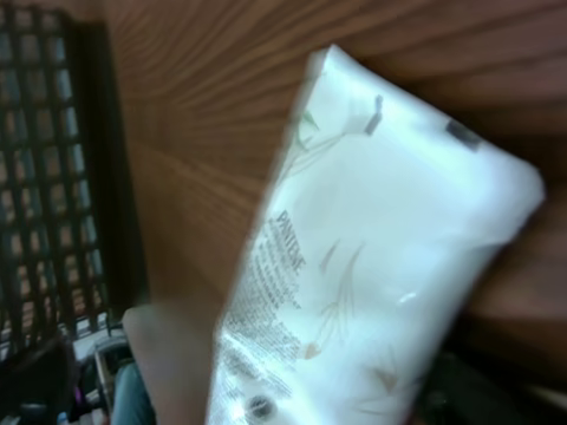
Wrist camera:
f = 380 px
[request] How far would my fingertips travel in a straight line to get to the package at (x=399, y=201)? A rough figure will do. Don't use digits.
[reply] Five centimetres
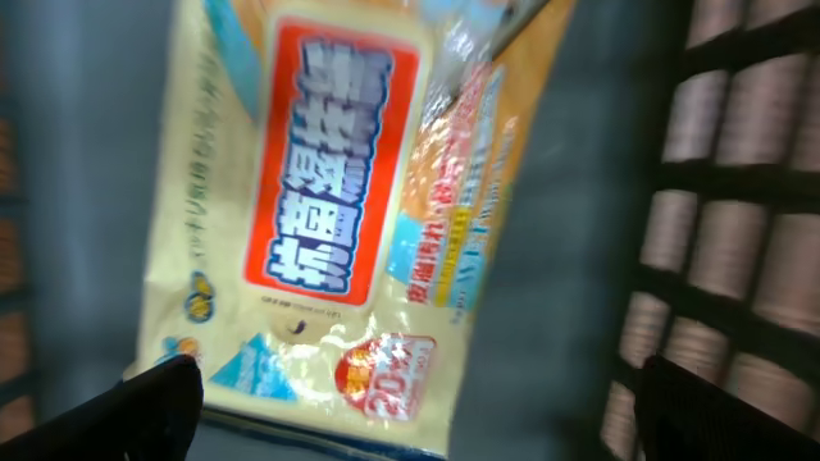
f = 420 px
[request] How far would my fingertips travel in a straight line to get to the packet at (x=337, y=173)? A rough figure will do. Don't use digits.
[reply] Seven centimetres
